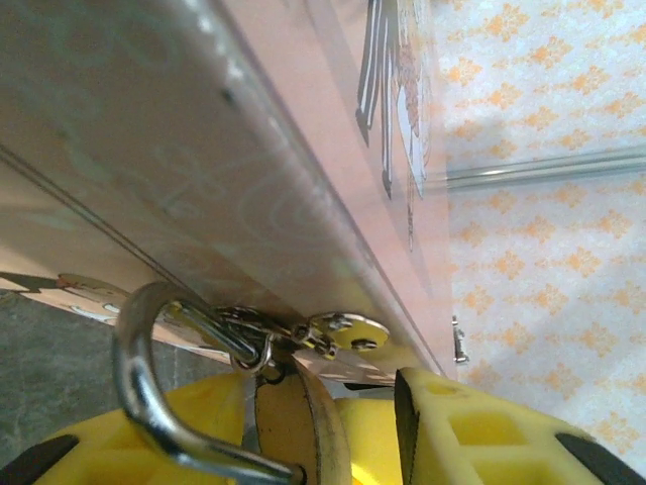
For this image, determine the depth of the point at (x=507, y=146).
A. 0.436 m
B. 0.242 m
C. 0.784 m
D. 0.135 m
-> C.
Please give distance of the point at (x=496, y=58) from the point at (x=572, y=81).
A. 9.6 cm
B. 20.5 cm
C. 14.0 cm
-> C.
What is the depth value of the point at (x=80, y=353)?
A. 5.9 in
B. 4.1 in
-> B.
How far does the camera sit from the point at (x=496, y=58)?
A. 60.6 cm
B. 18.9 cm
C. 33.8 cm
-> A.
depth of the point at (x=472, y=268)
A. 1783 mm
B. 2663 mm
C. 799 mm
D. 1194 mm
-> C.
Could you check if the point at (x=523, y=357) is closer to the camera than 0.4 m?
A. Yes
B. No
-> B.
